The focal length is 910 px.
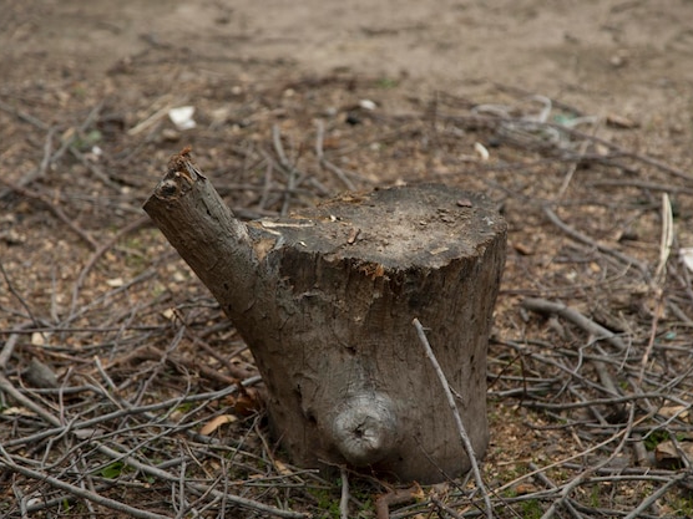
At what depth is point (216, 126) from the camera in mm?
5081

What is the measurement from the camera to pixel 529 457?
277cm

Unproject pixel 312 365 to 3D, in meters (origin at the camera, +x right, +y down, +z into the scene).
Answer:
(-0.09, 0.28, 2.44)

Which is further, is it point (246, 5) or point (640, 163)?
point (246, 5)

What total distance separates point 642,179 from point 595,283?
1.12 meters

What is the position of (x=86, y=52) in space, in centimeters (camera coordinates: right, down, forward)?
(-175, -140, 617)

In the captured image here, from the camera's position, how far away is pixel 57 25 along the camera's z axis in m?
6.58

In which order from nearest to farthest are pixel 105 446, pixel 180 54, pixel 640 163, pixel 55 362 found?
pixel 105 446 < pixel 55 362 < pixel 640 163 < pixel 180 54

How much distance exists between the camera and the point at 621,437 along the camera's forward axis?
284 cm

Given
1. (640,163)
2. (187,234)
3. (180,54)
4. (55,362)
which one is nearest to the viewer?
(187,234)

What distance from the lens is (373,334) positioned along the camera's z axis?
237 cm

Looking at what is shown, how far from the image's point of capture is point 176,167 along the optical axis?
2.14 metres

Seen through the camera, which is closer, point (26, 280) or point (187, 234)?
point (187, 234)

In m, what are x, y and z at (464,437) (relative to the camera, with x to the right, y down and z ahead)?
(0.27, 0.40, 2.05)

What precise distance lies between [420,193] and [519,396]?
82 cm

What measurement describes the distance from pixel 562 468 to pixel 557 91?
3307 millimetres

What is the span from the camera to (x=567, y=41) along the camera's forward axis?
20.2 ft

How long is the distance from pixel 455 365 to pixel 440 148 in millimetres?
2506

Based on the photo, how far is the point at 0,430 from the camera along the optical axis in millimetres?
2859

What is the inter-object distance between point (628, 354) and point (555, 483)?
72 cm

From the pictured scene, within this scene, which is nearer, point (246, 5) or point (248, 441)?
point (248, 441)

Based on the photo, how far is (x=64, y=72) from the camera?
584 centimetres

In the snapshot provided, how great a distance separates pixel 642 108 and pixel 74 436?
388 cm
